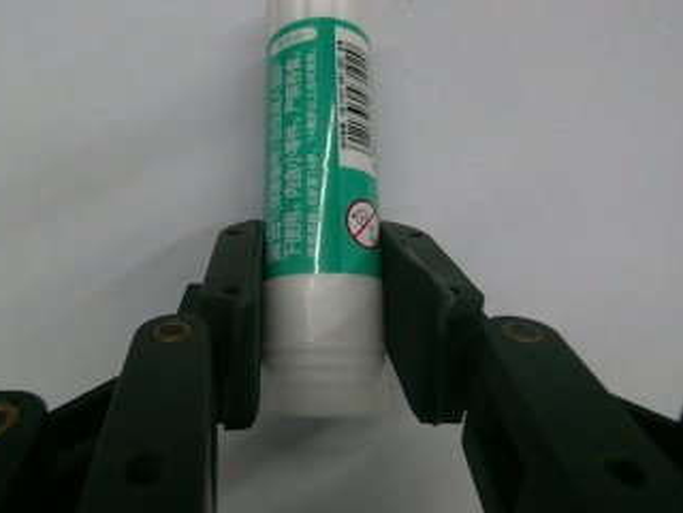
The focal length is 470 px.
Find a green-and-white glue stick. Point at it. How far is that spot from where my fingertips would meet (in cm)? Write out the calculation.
Where the fingertips would meet: pixel (329, 265), depth ≈ 11.2 cm
Green-and-white glue stick: pixel (321, 161), depth ≈ 8.3 cm
Forward = object depth − fingertip depth = 8.3 − 11.2 = -2.9 cm
Right of the fingertips ≈ -0.4 cm
Down from the fingertips ≈ -1.9 cm
Distance = √(forward² + right² + down²) = √((-2.9)² + (-0.4)² + (-1.9)²) = 3.5 cm
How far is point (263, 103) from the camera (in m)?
0.124
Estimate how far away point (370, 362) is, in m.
0.079
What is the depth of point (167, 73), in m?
0.125
